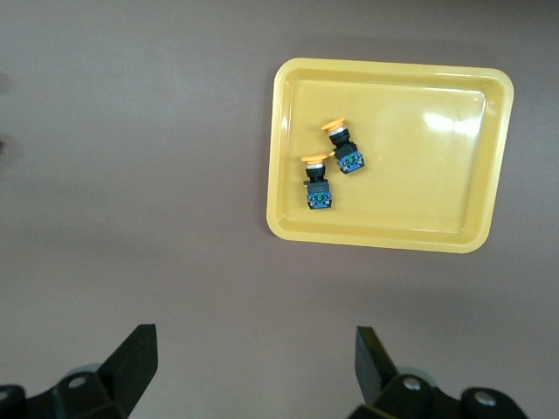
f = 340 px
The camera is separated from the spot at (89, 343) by 608 mm.
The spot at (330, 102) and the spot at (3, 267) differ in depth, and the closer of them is the spot at (330, 102).
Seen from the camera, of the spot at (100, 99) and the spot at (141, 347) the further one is the spot at (100, 99).
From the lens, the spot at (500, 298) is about 543 mm away.
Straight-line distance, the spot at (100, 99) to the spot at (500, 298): 714 mm.
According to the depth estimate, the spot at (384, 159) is 518 mm from the camera.
